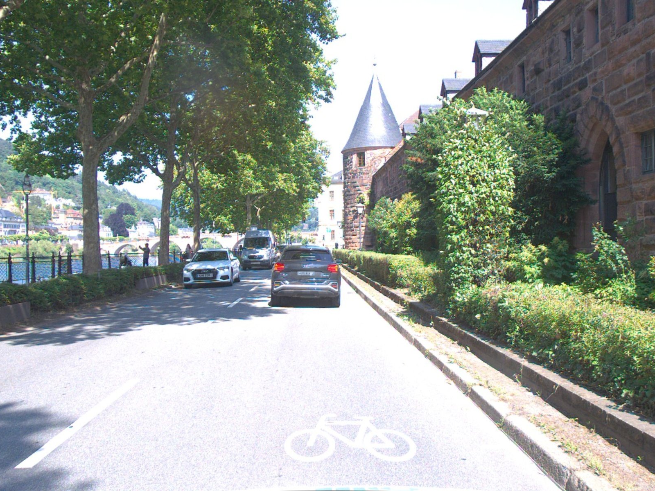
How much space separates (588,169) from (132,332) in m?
14.8

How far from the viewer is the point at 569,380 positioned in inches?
225

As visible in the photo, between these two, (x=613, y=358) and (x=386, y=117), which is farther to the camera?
(x=386, y=117)

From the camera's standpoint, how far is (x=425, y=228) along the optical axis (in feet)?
134

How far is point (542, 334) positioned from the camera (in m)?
6.86

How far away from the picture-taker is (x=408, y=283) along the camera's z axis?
704 inches

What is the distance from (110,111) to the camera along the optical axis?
3901 cm

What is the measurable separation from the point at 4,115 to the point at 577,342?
3295 centimetres

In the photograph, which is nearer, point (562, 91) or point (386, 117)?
point (562, 91)

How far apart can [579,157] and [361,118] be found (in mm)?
57034

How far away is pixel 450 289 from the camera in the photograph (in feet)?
36.2

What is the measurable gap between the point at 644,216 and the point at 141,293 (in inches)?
617

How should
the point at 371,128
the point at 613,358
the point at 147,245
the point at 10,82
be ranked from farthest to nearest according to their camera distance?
the point at 371,128
the point at 147,245
the point at 10,82
the point at 613,358

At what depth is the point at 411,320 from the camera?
465 inches

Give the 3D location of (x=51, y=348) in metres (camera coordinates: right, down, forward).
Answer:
(-4.31, 1.53, 10.36)

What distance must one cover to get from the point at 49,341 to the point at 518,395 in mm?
8249

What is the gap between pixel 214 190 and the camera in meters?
74.6

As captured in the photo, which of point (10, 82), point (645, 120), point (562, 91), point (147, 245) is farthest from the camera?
point (147, 245)

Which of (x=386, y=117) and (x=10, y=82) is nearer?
(x=10, y=82)

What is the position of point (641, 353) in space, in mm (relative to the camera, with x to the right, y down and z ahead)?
(2323, 761, 4883)

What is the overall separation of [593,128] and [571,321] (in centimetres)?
1527

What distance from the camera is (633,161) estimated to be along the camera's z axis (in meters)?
17.3

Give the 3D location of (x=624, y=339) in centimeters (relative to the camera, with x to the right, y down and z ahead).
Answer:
(230, 69, 509)
